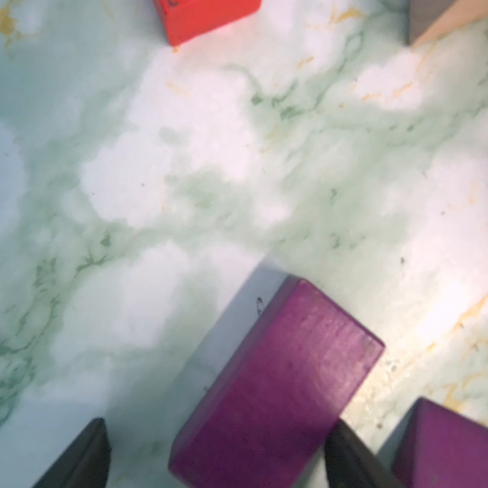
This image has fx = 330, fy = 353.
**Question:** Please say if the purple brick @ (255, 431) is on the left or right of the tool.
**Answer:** right

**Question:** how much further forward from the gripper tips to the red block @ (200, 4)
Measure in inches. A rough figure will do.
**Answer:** 2

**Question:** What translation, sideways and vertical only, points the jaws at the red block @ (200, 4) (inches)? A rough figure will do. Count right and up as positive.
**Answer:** +0, +4

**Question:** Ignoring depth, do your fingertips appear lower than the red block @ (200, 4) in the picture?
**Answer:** yes

